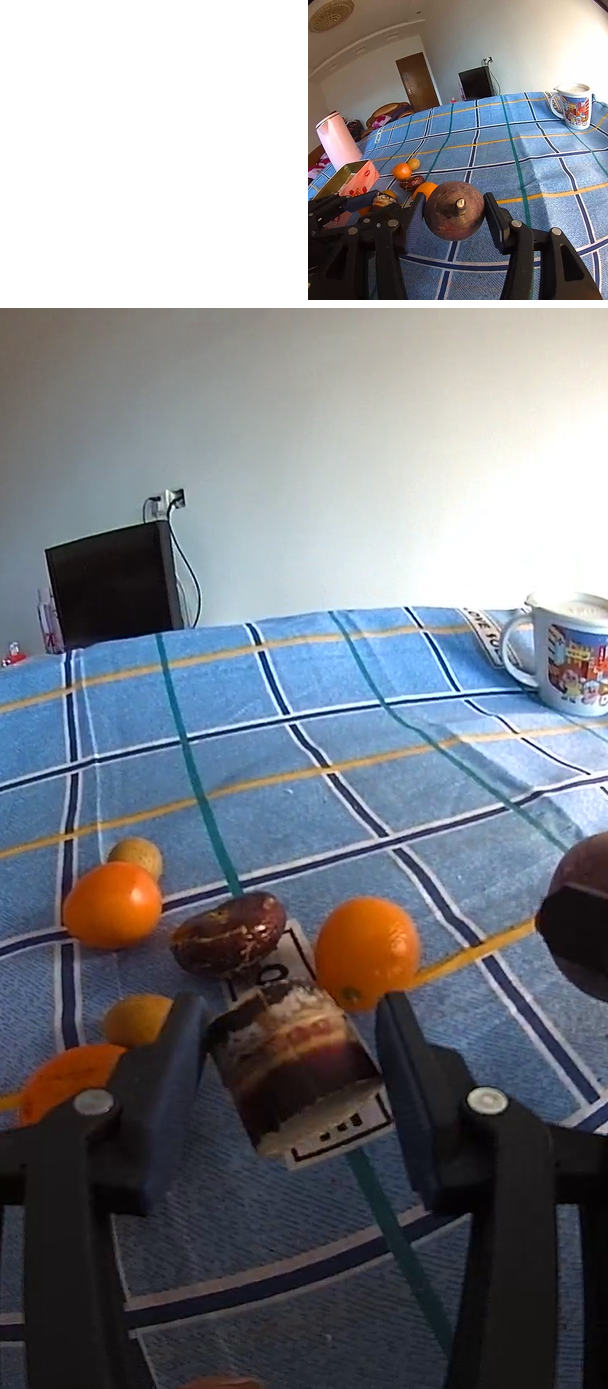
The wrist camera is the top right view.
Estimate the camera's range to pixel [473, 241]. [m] 0.125 metres
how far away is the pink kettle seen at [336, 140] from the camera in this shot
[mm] 366 millimetres
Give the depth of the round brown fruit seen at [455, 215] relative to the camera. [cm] 8.6 centimetres
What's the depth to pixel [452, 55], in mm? 2260 millimetres
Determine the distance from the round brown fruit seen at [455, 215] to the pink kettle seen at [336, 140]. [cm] 51.9 centimetres
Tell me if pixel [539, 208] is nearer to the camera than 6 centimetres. nope
